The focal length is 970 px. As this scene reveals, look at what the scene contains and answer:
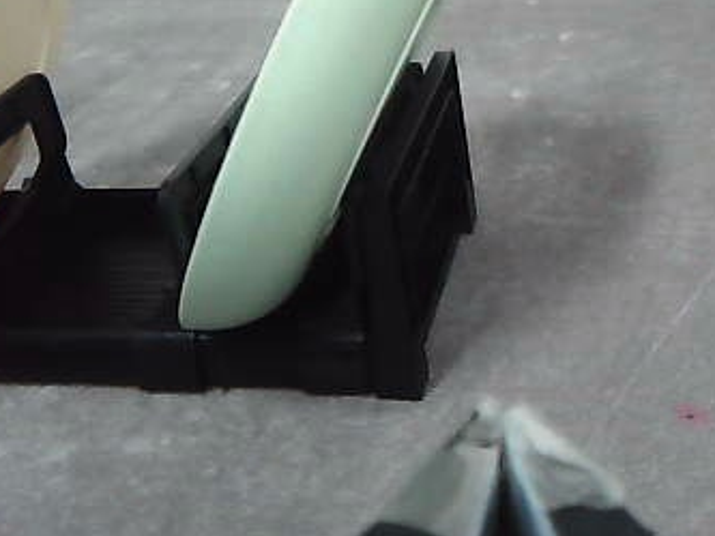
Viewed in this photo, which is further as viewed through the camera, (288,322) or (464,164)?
(464,164)

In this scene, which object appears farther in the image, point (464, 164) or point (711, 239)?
point (464, 164)

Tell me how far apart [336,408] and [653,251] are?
0.139m

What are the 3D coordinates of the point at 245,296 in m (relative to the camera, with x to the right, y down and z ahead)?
(-0.032, 0.008, 0.287)

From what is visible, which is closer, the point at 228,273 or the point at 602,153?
the point at 228,273

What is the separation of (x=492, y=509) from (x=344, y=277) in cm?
21.4

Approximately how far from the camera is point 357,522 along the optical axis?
284 mm

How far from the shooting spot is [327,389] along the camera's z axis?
1.090ft

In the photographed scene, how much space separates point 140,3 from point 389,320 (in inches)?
19.87

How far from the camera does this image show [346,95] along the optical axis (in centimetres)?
24.5

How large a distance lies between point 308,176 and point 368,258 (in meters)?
0.051

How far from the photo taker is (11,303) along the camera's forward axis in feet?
1.330

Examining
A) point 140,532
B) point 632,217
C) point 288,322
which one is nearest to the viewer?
point 140,532

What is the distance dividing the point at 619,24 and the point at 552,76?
0.260ft

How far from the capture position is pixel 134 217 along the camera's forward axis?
44.4 centimetres

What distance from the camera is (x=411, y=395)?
323 mm

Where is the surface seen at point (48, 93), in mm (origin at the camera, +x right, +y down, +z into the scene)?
(-126, -73, 425)

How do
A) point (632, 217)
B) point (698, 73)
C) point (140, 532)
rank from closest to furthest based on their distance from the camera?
1. point (140, 532)
2. point (632, 217)
3. point (698, 73)

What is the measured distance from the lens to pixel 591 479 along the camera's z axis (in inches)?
4.17

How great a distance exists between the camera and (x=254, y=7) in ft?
2.282

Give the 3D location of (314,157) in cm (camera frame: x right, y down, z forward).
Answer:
(-1.1, -2.8, 24.9)

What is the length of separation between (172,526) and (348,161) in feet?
0.398

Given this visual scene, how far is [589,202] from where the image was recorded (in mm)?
406
